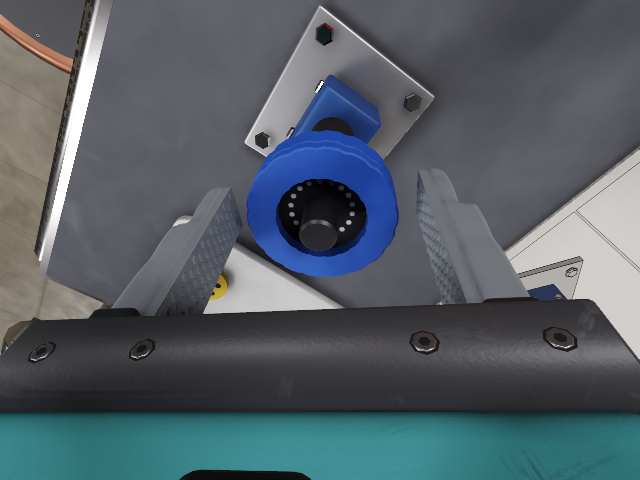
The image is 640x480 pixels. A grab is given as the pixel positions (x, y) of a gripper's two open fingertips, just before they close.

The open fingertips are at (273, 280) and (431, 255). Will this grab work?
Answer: No

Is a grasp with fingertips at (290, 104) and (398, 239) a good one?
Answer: Yes

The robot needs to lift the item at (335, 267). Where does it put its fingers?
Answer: [[230, 184], [418, 209]]

